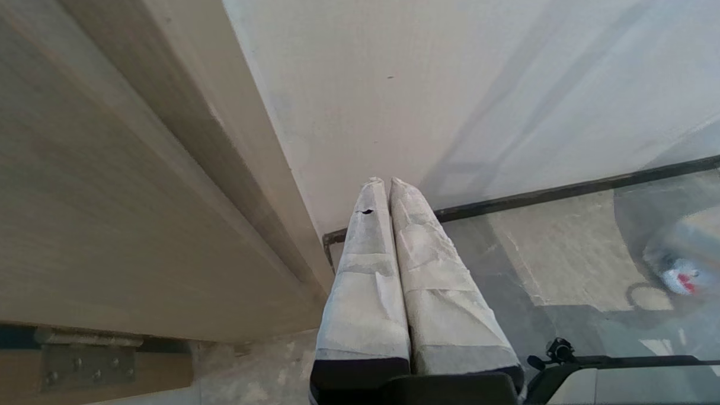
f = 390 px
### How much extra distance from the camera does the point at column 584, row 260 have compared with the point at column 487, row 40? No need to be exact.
40cm

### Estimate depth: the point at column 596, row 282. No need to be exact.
72cm

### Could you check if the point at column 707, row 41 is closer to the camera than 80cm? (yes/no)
yes

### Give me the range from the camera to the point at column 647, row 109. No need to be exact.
52cm

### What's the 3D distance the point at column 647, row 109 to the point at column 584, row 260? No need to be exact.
33cm

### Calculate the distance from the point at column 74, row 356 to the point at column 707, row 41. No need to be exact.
71cm

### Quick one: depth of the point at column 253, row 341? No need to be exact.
67cm

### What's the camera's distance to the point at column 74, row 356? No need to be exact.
37cm

